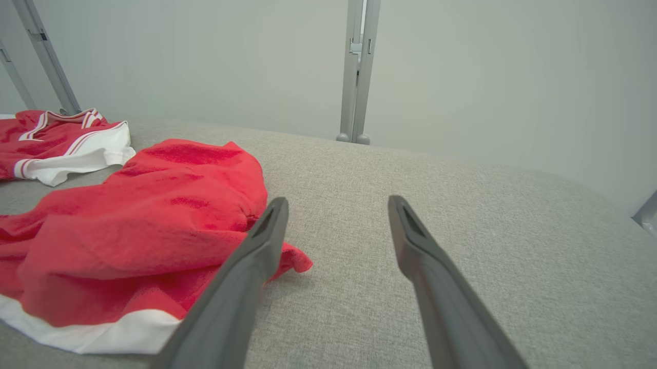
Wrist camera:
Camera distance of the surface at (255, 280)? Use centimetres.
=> 7.6 centimetres
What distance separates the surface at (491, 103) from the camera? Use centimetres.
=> 58.6 centimetres
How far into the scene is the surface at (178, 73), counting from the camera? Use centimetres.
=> 71.7 centimetres
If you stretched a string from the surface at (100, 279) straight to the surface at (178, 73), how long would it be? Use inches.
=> 29.1 inches
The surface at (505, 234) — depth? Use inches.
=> 10.2 inches
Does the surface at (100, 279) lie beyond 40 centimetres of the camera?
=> no
